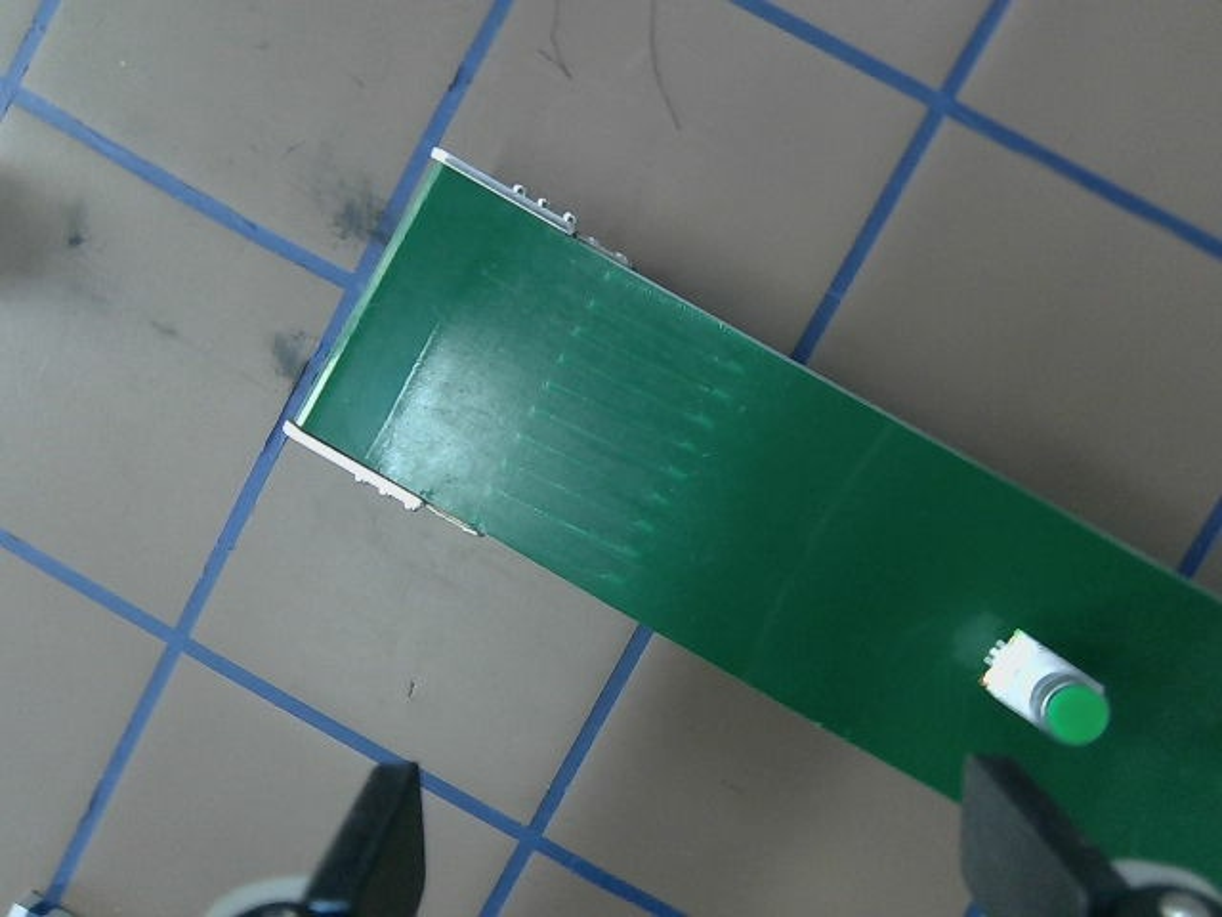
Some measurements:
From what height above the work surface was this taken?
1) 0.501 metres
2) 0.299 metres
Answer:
1
